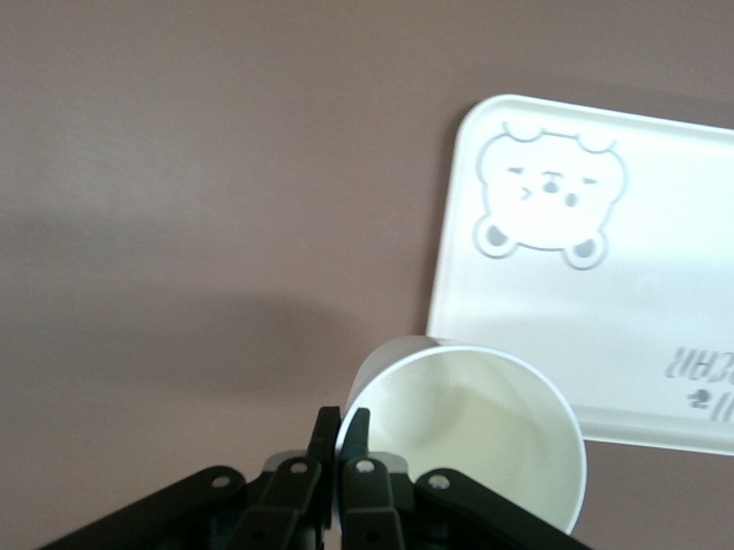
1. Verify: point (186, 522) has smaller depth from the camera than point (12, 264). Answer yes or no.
yes
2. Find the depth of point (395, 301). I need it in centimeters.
30.4 cm
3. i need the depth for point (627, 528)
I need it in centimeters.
33.0 cm
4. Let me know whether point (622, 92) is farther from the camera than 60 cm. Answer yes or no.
no
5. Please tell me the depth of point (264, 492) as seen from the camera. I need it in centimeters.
10.9 cm
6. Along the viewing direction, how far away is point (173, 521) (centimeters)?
9.8 cm
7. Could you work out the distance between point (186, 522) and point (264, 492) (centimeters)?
1.8 cm
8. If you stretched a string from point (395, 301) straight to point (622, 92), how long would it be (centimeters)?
20.6 cm
